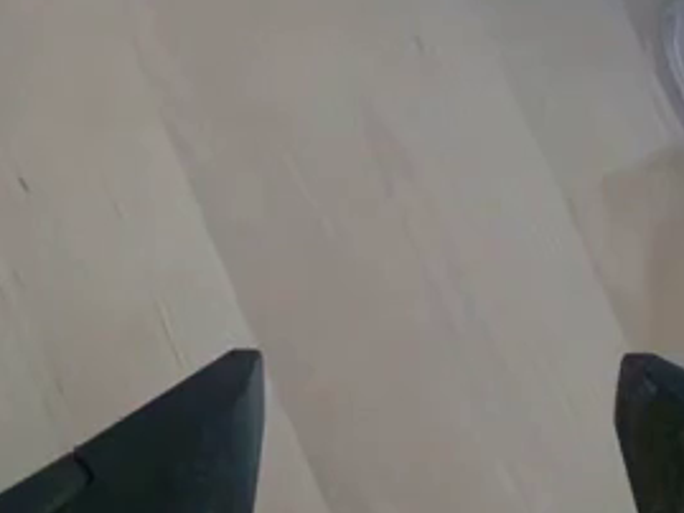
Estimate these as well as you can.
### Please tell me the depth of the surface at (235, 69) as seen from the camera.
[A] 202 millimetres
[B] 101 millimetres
A

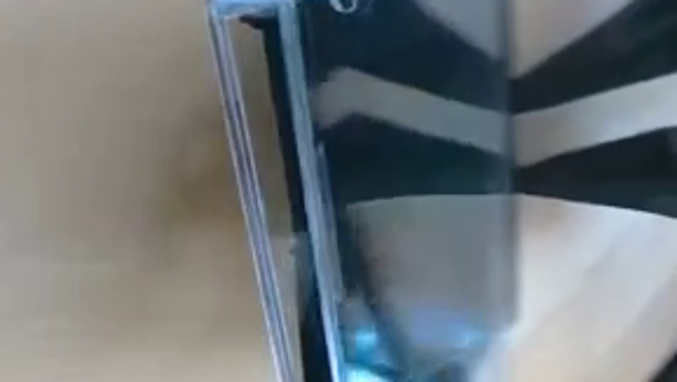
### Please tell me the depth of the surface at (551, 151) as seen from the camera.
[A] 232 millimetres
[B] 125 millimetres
A

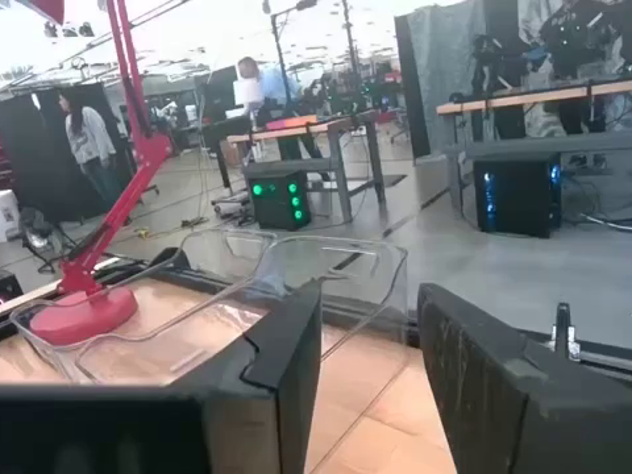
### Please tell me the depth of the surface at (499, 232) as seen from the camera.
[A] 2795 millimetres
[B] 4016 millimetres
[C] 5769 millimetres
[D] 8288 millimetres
A

